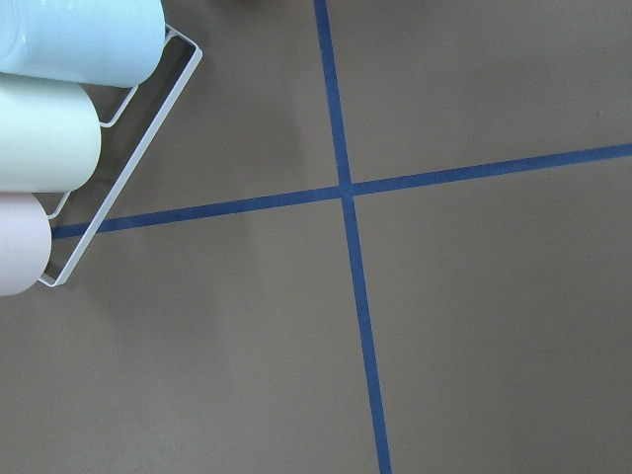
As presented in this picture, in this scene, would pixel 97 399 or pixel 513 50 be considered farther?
pixel 97 399

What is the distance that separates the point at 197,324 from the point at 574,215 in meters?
0.316

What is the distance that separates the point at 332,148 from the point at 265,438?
0.247m

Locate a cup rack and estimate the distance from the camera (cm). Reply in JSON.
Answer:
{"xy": [132, 162], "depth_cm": 36.4}

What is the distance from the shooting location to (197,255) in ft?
1.233

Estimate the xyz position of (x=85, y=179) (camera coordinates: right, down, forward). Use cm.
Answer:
(-14.4, -3.8, 28.6)

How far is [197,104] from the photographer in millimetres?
368

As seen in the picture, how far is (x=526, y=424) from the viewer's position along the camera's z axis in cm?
37.7

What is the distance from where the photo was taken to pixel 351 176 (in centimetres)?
36.8

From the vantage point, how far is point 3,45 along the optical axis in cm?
22.5

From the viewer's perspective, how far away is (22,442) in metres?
0.392

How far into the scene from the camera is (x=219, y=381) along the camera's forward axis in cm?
38.3

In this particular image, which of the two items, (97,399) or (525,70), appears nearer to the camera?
(525,70)

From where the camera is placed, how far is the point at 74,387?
1.269 feet

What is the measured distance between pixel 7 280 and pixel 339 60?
0.276 metres

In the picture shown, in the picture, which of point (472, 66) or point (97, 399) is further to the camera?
point (97, 399)

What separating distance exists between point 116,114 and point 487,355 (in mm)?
352

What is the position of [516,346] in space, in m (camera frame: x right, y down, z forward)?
(0.163, 0.086, 0.373)
